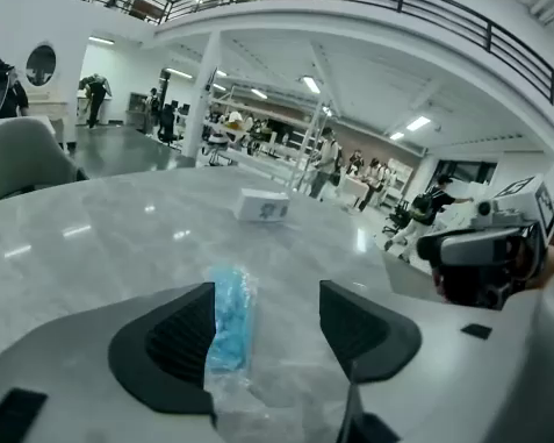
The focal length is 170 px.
How far do you reckon point (376, 77) is from point (198, 276)? [millimetres]
3837

Tell me which of the wrapper located at (231, 321) and point (376, 77) sits nearer to the lens.
wrapper located at (231, 321)

what's the real distance point (175, 48) to the wrapper located at (231, 321)
[millimetres]
5910

How far is point (289, 57) located from point (207, 271)? [millimetres]
4229

I want to know how far point (198, 276) is from the camera. [millimetres]
225

Compute the depth of point (175, 48) in camera coordinates. [millimetres]
2857

What depth does the camera see point (199, 243) at? [millimetres]
278

